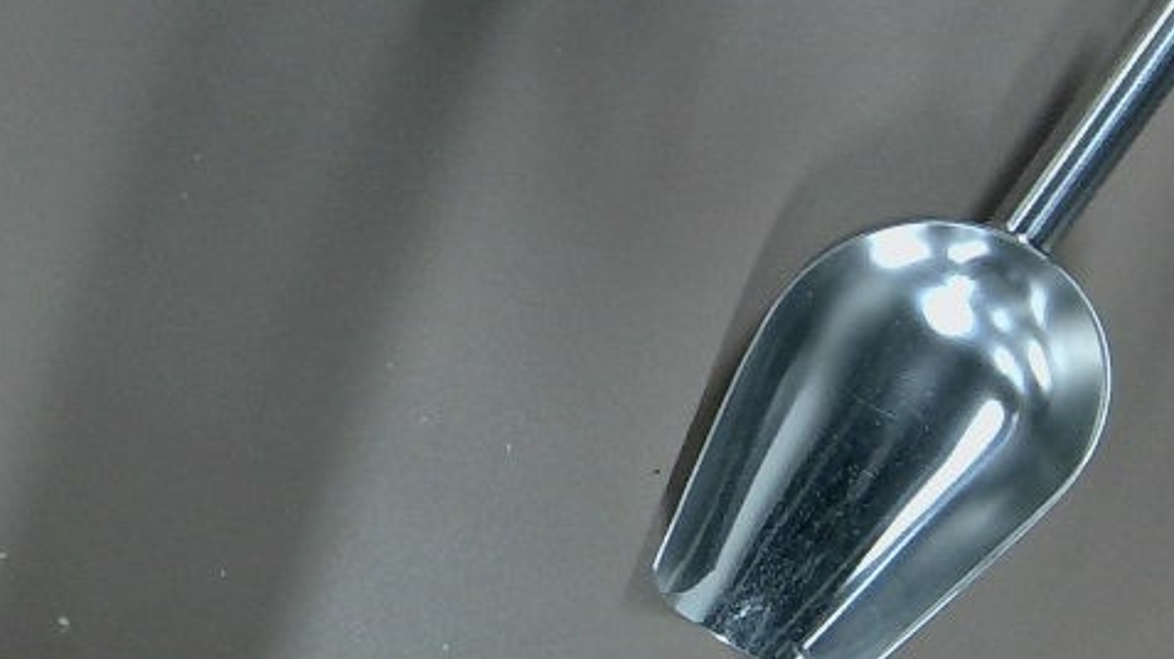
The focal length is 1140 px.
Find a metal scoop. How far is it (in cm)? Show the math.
Position in the image: (911, 409)
Edge pixels: (908, 222), (1103, 416)
Apparent span = sqrt((1103 - 908)^2 + (416 - 222)^2) = 275 px
Actual span ≈ 7.6 cm
Distance from the camera = focal length * actual span / apparent span = 1140 * 7.6 / 275 = 31.5 cm
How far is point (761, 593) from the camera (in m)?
0.339
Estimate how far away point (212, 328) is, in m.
0.337
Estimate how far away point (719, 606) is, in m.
0.343
